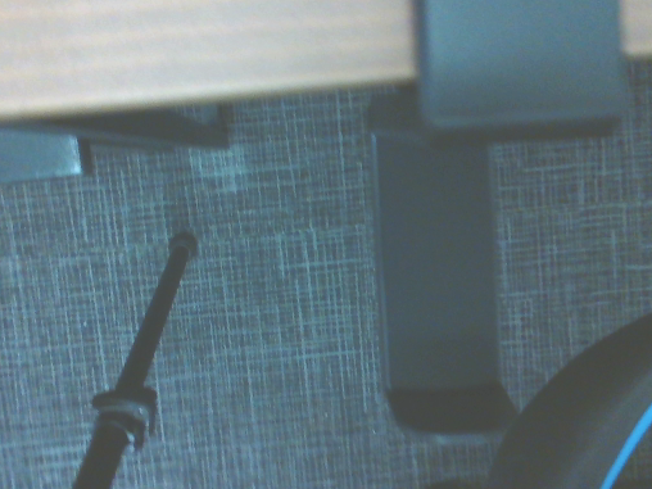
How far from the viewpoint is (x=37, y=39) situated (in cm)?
17.3

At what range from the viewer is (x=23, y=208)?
0.945 m

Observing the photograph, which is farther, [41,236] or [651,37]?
[41,236]

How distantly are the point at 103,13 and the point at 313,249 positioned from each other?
778 millimetres

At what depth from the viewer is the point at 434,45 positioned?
0.153 metres

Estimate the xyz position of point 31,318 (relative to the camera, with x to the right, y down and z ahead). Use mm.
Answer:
(-365, 92, 959)

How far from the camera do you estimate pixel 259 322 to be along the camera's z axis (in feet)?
3.133

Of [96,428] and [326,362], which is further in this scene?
[326,362]

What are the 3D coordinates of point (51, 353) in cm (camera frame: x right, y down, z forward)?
(-34.1, 13.6, 96.4)

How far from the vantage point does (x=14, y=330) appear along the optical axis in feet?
3.152

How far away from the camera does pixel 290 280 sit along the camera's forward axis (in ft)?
3.116

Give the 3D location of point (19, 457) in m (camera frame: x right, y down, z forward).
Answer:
(-0.387, 0.269, 0.978)

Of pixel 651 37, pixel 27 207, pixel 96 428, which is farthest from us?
pixel 27 207

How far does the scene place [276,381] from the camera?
0.965 meters

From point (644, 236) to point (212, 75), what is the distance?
0.884 m

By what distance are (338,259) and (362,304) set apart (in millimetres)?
63

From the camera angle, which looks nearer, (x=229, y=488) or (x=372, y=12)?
(x=372, y=12)

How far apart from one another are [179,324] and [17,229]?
0.229m

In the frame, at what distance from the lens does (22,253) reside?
0.951 metres

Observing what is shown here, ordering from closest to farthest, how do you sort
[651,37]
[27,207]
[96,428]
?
[651,37]
[96,428]
[27,207]

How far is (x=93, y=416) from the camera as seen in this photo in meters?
0.976

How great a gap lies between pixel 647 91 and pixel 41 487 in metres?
0.888

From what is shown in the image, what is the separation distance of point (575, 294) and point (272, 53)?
85.7 centimetres
